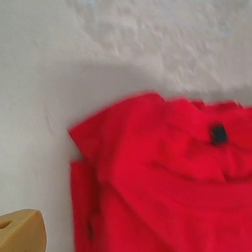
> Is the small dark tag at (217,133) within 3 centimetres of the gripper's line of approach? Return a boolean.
False
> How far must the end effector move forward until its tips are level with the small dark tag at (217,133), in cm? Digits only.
14.9
